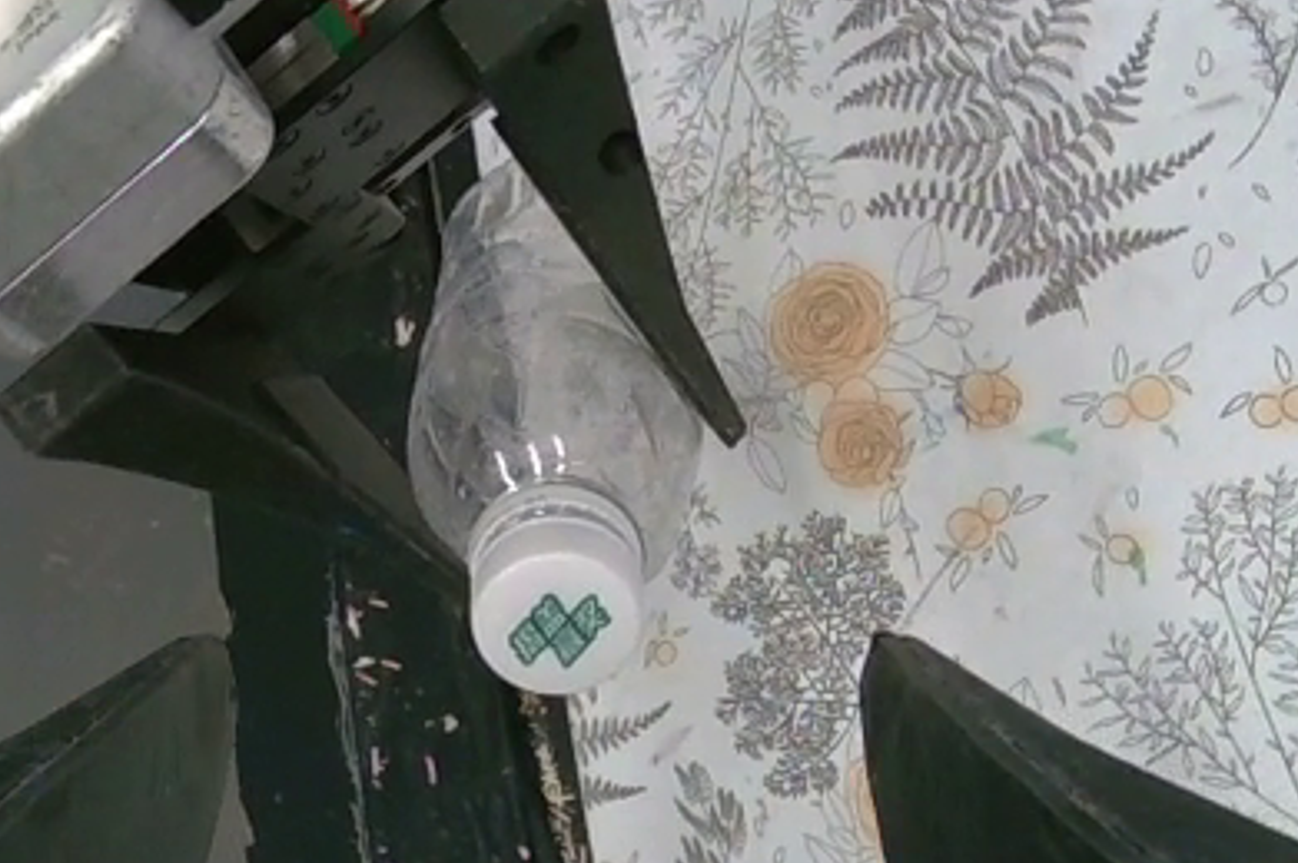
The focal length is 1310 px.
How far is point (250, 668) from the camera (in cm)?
50.1
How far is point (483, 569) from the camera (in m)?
0.223
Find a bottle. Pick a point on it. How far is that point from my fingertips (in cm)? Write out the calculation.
Where the fingertips would meet: at (546, 664), depth: about 14.9 cm
Bottle: at (542, 396), depth: about 25.1 cm
Forward = object depth - fingertip depth = 25.1 - 14.9 = 10.2 cm
Right of the fingertips: about -0.2 cm
Down from the fingertips: about -3.8 cm
Distance = sqrt(forward^2 + right^2 + down^2) = sqrt(10.2^2 + (-0.2)^2 + (-3.8)^2) = 10.9 cm
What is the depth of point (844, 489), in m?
0.399
